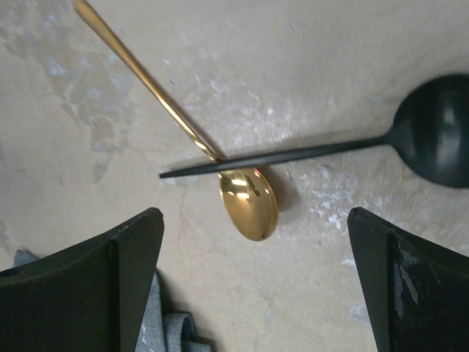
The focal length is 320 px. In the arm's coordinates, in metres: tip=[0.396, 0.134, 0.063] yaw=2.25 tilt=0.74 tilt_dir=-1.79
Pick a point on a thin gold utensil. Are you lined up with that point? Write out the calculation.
Thin gold utensil: pixel (247, 194)
Spot straight below the gripper: (297, 182)
Gap right in the picture ≈ -0.025 m
Gap up in the picture ≈ -0.008 m
Picture right, in the arm's axes = (cos(yaw), sin(yaw)) = (cos(2.25), sin(2.25)) = (-0.628, 0.778)
Picture up, in the arm's axes = (-sin(yaw), cos(yaw)) = (-0.778, -0.628)
Move = gap right * picture right + gap up * picture up = -0.025 * (-0.628, 0.778) + (-0.008) * (-0.778, -0.628) = (0.022, -0.014) m
Target = tip + move = (0.396, 0.134) + (0.022, -0.014) = (0.418, 0.120) m
Length of the move = sqrt(0.022^2 + (-0.014)^2) = 0.026 m
Lined up (within 0.02 m)? 0.026 >= 0.02, so no
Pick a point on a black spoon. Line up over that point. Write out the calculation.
Black spoon: pixel (459, 136)
Spot straight below the gripper: (297, 182)
Gap right in the picture ≈ 0.077 m
Gap up in the picture ≈ 0.038 m
Picture right, in the arm's axes = (cos(yaw), sin(yaw)) = (cos(2.25), sin(2.25)) = (-0.628, 0.778)
Picture up, in the arm's axes = (-sin(yaw), cos(yaw)) = (-0.778, -0.628)
Move = gap right * picture right + gap up * picture up = 0.077 * (-0.628, 0.778) + 0.038 * (-0.778, -0.628) = (-0.078, 0.036) m
Target = tip + move = (0.396, 0.134) + (-0.078, 0.036) = (0.318, 0.170) m
Length of the move = sqrt((-0.078)^2 + 0.036^2) = 0.086 m
Lined up already (within 0.02 m)? 0.086 >= 0.02, so no
